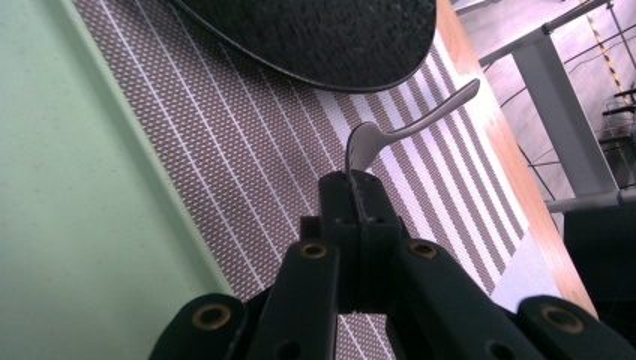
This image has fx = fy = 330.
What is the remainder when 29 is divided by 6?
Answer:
The remainder is 5.
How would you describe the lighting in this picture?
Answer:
The lighting is uneven, with a bright, washed-out area toward the right and a dimmer left side.
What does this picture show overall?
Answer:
A dark gripper holds a metal utensil above a striped mat on a table, with a green tray-like surface on the left and a dark rounded object at the top.
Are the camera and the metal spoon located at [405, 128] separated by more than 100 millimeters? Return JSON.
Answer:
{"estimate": true}
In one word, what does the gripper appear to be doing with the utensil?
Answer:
Grasping
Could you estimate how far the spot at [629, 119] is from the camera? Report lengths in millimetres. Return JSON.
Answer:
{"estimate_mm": 2627}
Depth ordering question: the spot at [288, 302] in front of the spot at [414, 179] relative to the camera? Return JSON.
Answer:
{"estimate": true}
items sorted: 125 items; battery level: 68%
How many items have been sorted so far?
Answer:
125 items
